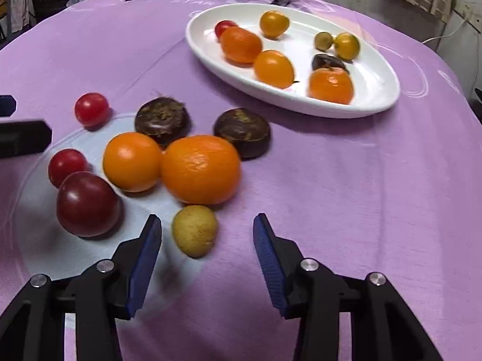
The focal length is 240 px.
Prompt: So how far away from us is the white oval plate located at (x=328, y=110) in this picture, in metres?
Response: 0.159 m

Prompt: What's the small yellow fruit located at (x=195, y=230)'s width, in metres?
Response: 0.025 m

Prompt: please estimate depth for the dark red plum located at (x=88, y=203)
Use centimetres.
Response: 10.9 cm

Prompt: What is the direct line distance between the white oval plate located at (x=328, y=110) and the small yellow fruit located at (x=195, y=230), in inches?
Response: 5.0 in

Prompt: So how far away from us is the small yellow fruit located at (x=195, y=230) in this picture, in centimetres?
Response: 11.6 cm

